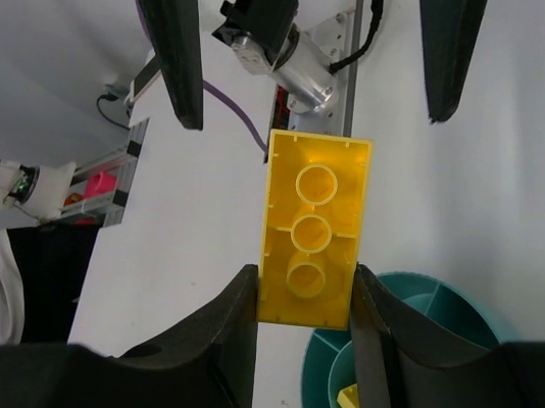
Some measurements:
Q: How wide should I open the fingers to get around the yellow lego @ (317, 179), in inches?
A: approximately 1.2 inches
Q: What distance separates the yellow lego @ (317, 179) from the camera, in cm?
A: approximately 12.6 centimetres
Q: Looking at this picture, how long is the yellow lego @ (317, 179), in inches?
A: approximately 2.4 inches
